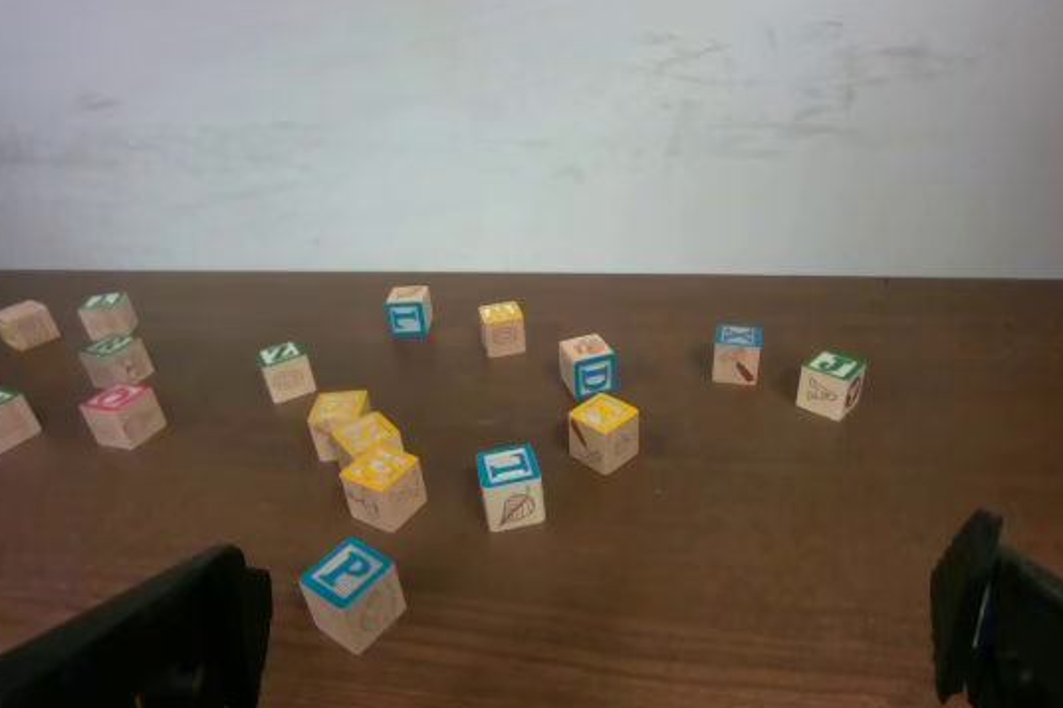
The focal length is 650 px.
Question: Before I do anything, I need to know how wide the pale block @ (350,588) is.
Answer: 41mm

